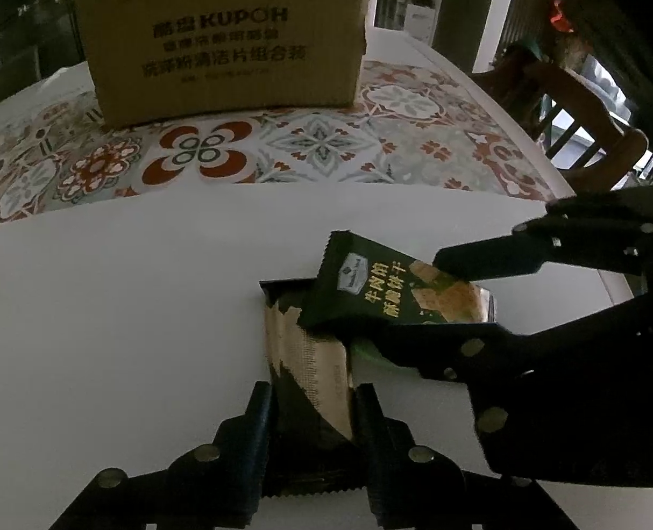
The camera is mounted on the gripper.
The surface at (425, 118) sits 28.4 cm from the camera.
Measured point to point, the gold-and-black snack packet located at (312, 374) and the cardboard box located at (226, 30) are 24.9 cm apart.
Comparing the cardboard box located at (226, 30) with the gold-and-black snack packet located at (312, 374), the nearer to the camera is the gold-and-black snack packet.
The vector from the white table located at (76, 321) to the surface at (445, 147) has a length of 28.7 cm.
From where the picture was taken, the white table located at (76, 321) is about 13.5 cm away.
